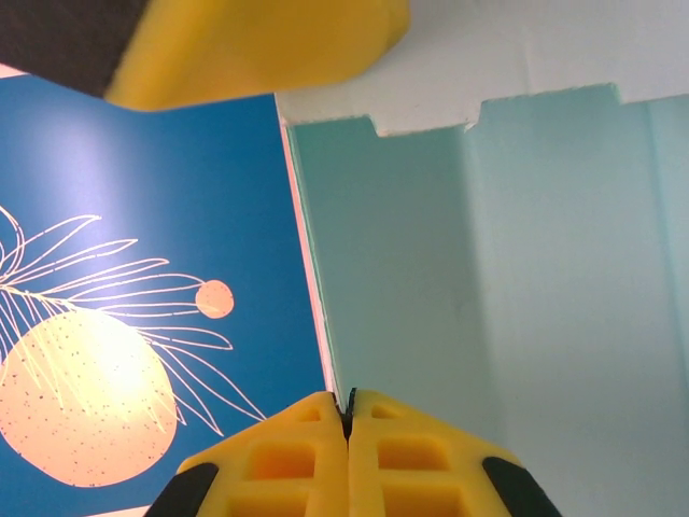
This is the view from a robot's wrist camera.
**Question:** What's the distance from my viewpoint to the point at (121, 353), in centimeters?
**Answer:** 40.2

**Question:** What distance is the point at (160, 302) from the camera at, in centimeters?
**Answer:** 39.9

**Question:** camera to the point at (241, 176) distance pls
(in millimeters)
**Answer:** 391

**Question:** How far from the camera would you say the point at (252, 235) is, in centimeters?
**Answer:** 39.6

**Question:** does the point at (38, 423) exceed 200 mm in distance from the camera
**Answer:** Yes.

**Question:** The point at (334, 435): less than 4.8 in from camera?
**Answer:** Yes.

